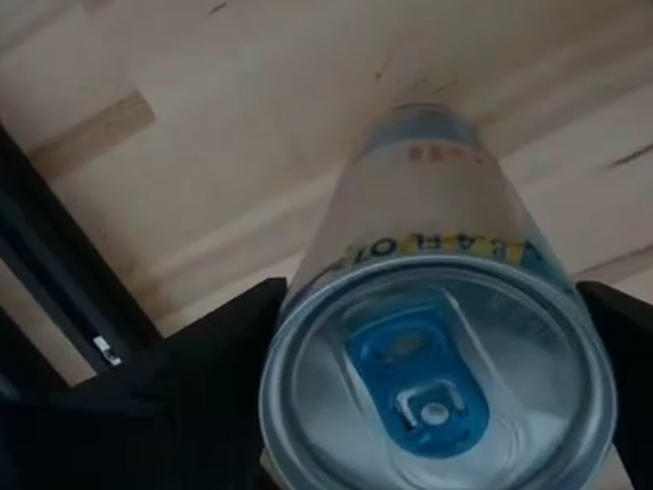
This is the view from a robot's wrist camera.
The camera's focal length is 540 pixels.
end effector lateral offset to the slim silver can at 432,386 (meters) = 0.005 left
depth of the slim silver can at 432,386 (meters) = 0.076
